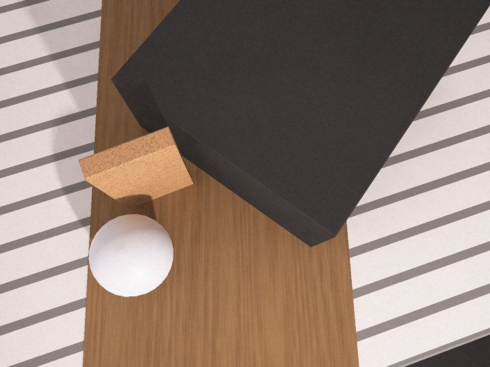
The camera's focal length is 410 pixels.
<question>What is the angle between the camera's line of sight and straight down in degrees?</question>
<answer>13</answer>
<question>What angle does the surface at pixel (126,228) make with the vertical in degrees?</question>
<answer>54</answer>
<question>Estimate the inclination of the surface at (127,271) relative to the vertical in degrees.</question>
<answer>65</answer>
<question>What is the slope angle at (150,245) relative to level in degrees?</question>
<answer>37</answer>
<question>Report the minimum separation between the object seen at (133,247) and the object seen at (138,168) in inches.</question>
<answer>0.4</answer>
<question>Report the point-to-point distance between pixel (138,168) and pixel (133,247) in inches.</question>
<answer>2.1</answer>
